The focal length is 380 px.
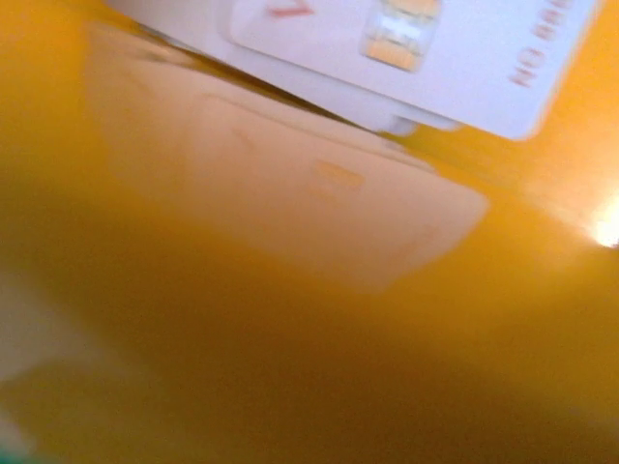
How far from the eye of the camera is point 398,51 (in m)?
0.069

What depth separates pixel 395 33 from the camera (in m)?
0.068

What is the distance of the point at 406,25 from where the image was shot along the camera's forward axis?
68 mm

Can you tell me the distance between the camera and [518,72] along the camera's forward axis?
2.62 inches

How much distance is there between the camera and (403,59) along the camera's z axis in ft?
0.226

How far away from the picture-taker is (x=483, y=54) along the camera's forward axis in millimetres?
67

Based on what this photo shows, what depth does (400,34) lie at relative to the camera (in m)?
0.068

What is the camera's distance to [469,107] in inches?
2.65
